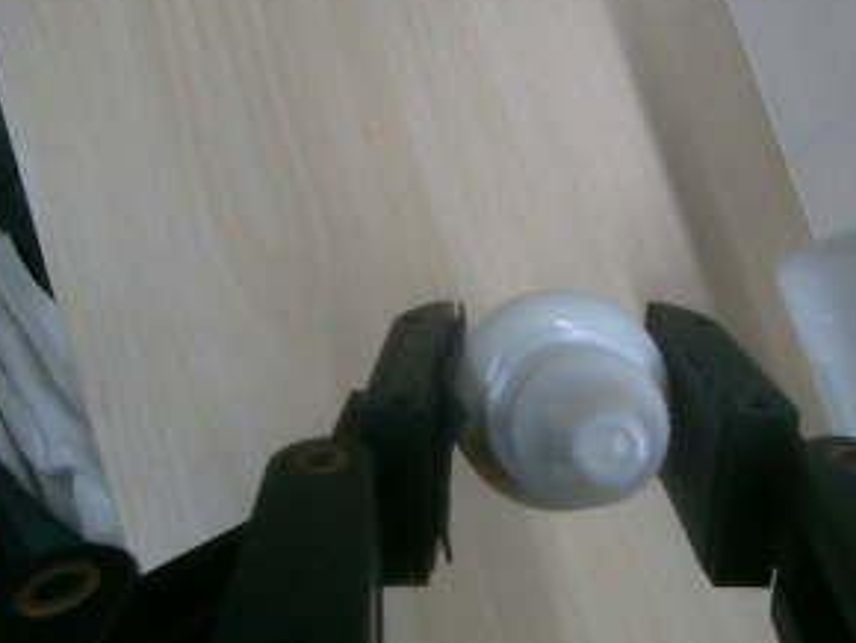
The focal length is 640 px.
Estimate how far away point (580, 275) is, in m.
0.184
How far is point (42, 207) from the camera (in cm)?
17.9
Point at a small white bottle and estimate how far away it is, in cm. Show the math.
Position in the image: (562, 379)
Edge pixels: (563, 293), (563, 508)
Apparent size = 508 − 293 = 215 px
Actual size ≈ 2.9 cm
Distance from the camera = focal length × actual size / apparent size = 640 × 2.9 / 215 = 8.6 cm
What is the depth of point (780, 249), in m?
0.186
